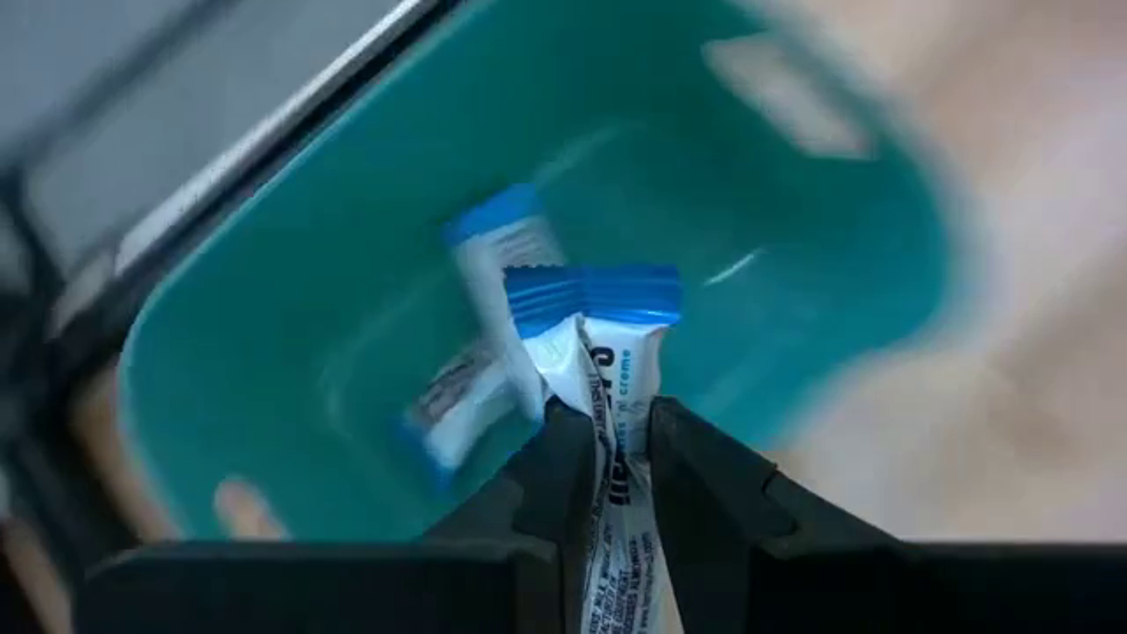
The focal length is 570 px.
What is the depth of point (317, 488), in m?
0.193
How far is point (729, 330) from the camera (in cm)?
21.3
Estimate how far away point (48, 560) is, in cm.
22.4
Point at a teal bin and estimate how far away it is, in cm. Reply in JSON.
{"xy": [714, 164], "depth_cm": 21.1}
